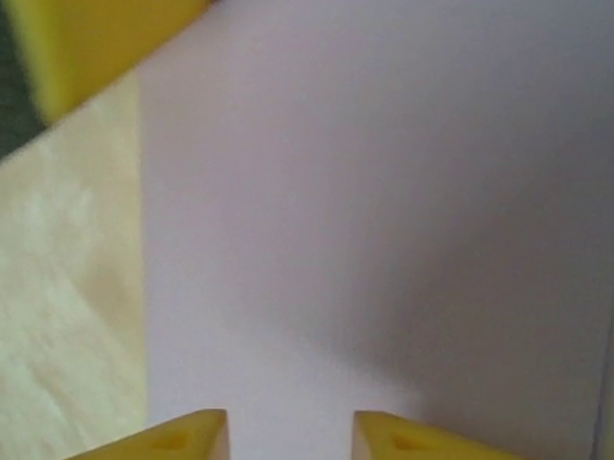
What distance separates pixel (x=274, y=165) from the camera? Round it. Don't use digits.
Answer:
Eleven centimetres.
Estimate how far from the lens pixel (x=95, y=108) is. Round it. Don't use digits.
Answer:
Fifteen centimetres.
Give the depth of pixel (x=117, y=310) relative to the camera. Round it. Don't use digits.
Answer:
Sixteen centimetres.
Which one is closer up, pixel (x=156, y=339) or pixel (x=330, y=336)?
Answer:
Pixel (x=330, y=336).
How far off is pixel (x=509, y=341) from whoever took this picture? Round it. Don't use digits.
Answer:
Nine centimetres.
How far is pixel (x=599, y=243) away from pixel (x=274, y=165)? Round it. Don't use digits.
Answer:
Six centimetres.
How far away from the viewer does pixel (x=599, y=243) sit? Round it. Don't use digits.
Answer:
Eight centimetres.
